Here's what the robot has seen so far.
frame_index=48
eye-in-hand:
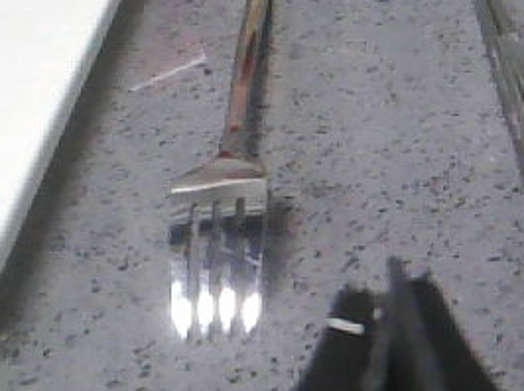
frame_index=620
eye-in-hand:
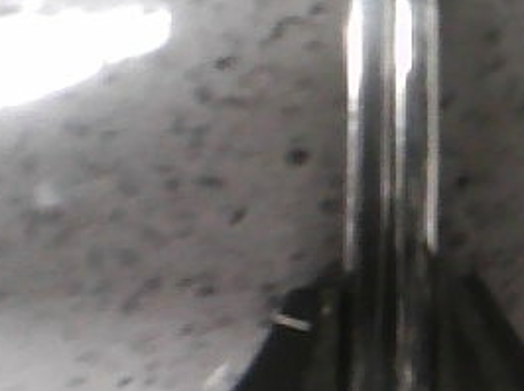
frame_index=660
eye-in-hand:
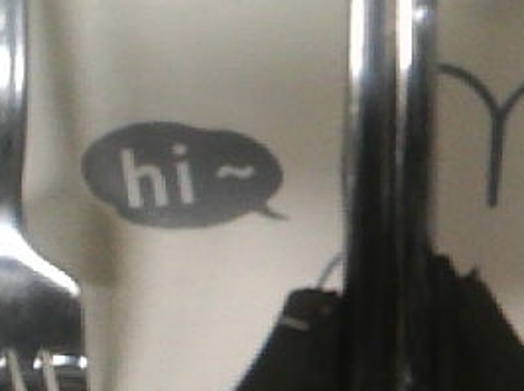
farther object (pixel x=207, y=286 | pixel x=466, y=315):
Pixel x=207, y=286
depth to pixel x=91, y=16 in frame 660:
15.2 centimeters
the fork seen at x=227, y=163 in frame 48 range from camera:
26.7 centimeters
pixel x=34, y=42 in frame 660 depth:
15.5 centimeters
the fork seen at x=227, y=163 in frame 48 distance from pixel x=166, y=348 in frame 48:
6.5 centimeters
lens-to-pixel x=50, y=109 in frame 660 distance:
15.8 centimeters
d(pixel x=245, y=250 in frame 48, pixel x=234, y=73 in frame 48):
8.6 centimeters
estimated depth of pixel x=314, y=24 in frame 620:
11.1 centimeters
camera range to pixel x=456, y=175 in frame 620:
11.8 centimeters
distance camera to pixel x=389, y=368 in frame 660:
11.6 centimeters
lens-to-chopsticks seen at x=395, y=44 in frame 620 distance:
11.2 centimeters
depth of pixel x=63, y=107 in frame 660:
15.8 centimeters
